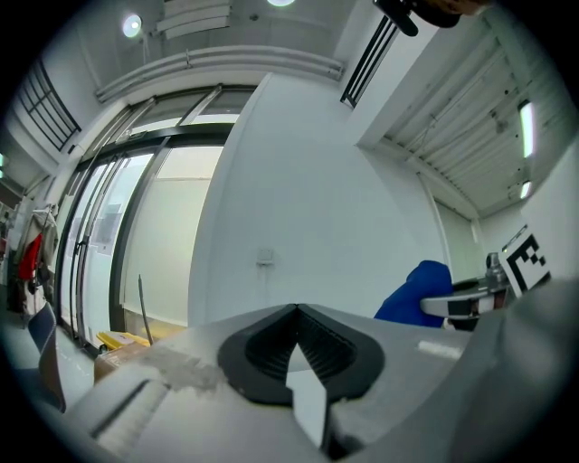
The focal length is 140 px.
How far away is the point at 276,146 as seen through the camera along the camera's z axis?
0.940m

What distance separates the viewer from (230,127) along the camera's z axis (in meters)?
1.252

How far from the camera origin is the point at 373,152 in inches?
49.24

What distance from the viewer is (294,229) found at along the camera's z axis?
76.8cm

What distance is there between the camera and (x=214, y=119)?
1348 mm

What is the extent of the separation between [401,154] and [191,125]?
2.612 meters

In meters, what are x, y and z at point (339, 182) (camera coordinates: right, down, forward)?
(0.345, -0.391, 0.959)

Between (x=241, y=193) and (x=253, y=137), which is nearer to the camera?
(x=241, y=193)

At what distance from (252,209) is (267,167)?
332 millimetres

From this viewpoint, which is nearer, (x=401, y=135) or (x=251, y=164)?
(x=251, y=164)

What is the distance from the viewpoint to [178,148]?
117.0cm

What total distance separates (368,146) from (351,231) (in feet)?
3.494

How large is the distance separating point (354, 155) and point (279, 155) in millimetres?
725

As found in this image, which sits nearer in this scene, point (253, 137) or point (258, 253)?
point (258, 253)

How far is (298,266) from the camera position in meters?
0.710

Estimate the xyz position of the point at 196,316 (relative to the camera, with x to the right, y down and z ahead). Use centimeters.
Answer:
(-45.4, 38.8, 50.0)

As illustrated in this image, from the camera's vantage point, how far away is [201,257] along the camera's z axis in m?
0.593
